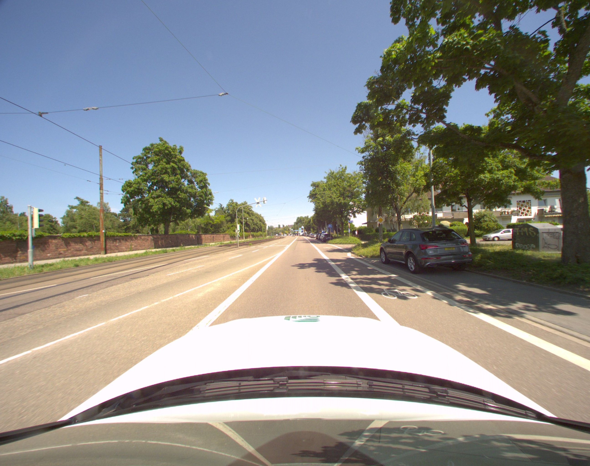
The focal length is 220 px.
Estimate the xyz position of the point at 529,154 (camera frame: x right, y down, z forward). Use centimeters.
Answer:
(685, -228, 656)

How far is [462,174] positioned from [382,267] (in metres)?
6.38

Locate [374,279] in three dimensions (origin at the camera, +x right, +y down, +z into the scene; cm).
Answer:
(250, 156, 730)

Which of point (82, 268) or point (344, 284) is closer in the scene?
point (344, 284)

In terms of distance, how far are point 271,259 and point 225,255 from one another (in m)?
5.93

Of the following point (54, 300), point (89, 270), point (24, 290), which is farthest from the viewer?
point (89, 270)

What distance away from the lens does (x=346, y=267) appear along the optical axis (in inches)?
389

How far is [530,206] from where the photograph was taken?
3485 cm

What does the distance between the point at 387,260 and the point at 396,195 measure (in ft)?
26.3

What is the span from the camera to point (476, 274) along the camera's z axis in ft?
23.9

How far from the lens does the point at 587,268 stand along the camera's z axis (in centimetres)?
533

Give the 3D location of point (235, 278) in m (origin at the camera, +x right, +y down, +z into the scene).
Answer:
(-2.30, 1.66, 7.94)

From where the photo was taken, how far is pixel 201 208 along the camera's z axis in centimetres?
3646

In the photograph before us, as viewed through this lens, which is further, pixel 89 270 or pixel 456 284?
pixel 89 270

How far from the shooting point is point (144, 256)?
19.8m

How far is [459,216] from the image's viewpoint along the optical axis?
1392 inches

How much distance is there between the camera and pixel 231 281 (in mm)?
7477

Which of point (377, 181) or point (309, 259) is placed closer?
point (309, 259)

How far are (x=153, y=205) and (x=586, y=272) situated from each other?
3505 cm

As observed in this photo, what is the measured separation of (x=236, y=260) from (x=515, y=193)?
2157 cm

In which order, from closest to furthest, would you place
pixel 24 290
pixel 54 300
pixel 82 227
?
pixel 54 300 < pixel 24 290 < pixel 82 227

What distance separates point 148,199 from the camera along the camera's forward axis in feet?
97.0

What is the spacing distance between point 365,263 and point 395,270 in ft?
7.50
